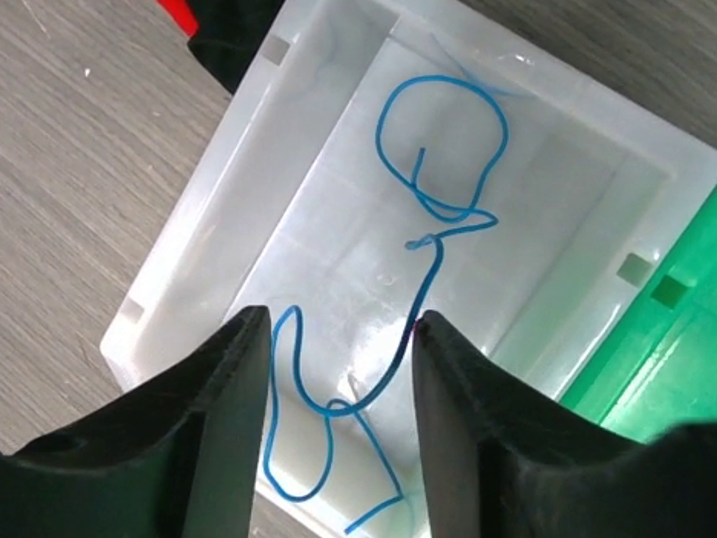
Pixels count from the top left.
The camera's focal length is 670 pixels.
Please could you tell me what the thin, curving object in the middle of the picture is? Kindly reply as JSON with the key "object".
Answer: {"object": "blue cord"}
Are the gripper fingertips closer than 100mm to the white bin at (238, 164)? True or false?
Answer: true
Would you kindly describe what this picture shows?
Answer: A black gripper is held over a translucent white plastic bin with tangled blue cord in it, on a wood-grain surface with something green and translucent to the right.
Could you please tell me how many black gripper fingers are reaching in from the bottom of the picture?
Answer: There are two black gripper fingers.
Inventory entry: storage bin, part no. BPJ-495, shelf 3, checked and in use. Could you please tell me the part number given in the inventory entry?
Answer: BPJ-495
